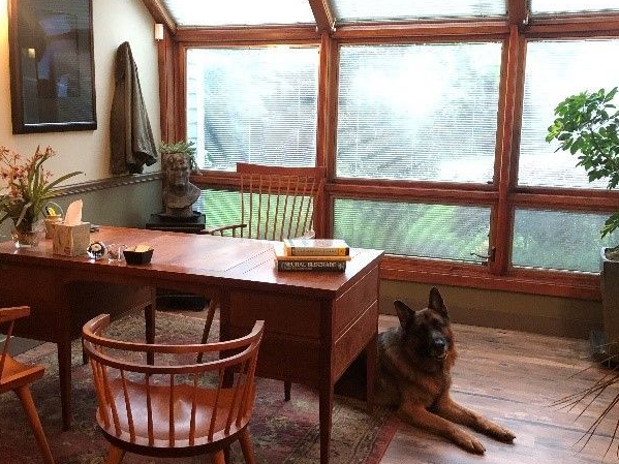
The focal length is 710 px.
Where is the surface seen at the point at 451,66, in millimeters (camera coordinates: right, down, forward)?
(861, -1011, 4425)

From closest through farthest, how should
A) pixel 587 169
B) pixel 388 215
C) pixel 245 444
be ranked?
1. pixel 245 444
2. pixel 587 169
3. pixel 388 215

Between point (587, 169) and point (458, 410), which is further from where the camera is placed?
point (587, 169)

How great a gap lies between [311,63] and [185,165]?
1.07m

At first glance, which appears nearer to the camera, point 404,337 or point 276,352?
point 276,352

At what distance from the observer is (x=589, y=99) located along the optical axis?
3.66 metres

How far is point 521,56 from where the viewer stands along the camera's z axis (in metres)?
4.23

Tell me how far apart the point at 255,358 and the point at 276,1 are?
3.14 meters

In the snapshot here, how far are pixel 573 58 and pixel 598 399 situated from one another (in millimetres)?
1935

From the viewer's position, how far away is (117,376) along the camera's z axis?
335 centimetres

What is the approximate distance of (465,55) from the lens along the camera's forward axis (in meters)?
4.38

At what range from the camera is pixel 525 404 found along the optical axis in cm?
330

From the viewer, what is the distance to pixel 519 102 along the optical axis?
4.27m

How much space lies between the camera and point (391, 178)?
4.65 metres

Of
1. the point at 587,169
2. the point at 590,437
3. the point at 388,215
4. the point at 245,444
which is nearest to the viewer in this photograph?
the point at 245,444

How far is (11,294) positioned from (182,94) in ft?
8.18

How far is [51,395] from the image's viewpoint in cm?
317

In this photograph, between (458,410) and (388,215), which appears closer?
(458,410)

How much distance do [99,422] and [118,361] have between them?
0.28m

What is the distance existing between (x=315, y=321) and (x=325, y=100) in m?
2.51

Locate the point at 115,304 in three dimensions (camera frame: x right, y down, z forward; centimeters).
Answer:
(-88, 33, 316)

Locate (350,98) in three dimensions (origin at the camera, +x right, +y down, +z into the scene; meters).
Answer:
(0.27, -0.87, 4.67)

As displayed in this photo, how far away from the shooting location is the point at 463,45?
4.38 m
